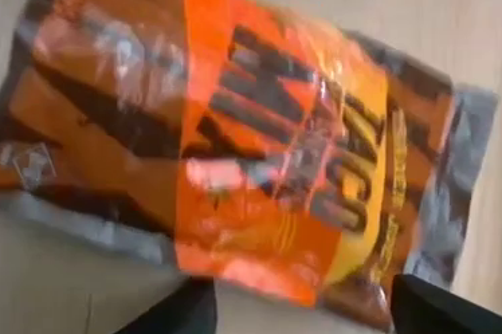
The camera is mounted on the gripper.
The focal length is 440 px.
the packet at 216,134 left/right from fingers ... left: 18 millimetres
